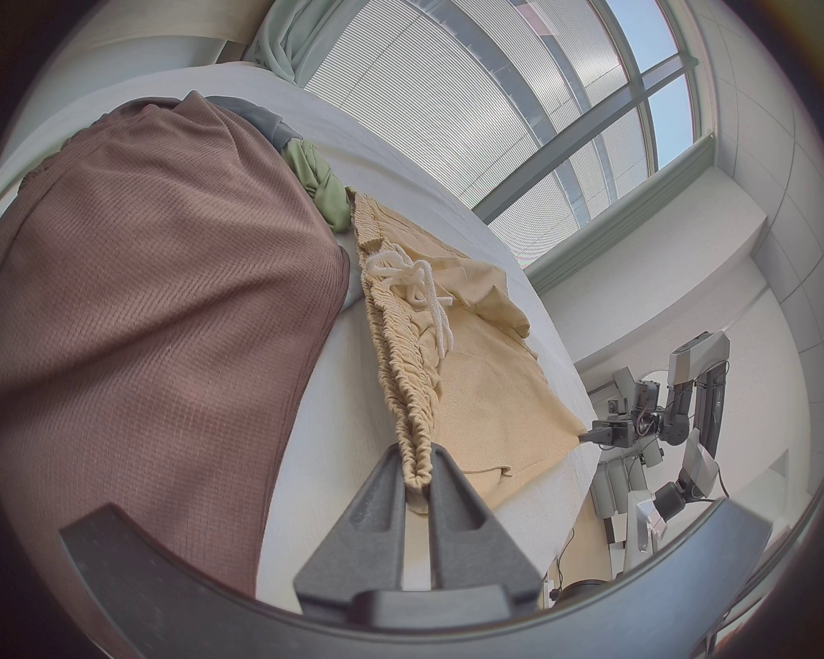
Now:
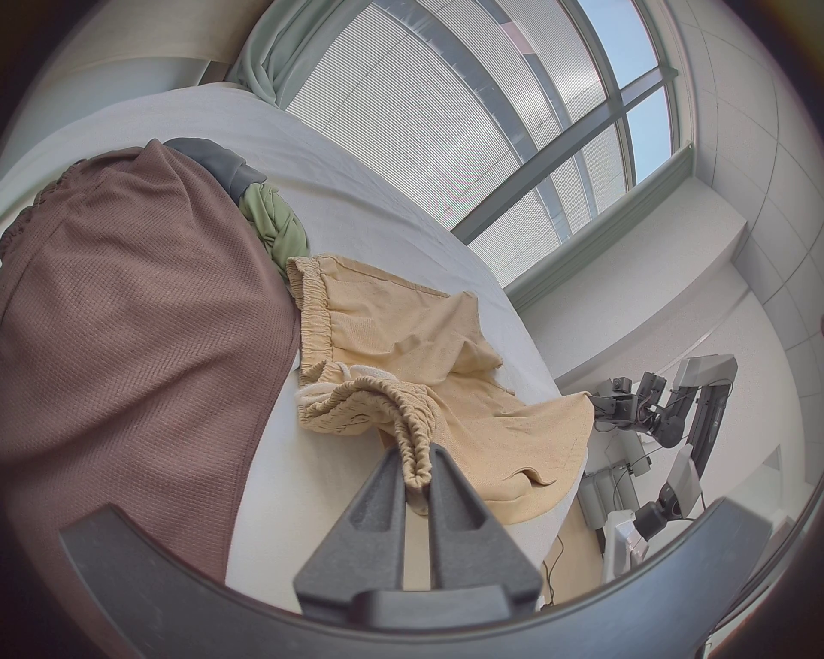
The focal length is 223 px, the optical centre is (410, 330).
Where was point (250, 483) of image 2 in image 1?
[297, 424]
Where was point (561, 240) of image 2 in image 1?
[580, 225]
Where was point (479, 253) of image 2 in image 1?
[498, 235]
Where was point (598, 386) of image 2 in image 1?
[614, 373]
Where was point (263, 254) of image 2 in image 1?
[308, 199]
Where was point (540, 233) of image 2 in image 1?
[558, 217]
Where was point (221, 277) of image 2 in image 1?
[273, 209]
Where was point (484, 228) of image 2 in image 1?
[503, 209]
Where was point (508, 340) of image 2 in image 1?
[530, 317]
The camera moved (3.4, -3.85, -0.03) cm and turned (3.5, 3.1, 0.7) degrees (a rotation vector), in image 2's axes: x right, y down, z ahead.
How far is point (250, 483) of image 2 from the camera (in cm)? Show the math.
Same point in image 1: (297, 424)
Lens distortion: too large to triangulate
Estimated depth: about 10.8 cm
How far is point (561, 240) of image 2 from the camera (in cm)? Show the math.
Same point in image 1: (580, 225)
Lens distortion: too large to triangulate
Estimated depth: about 163.7 cm
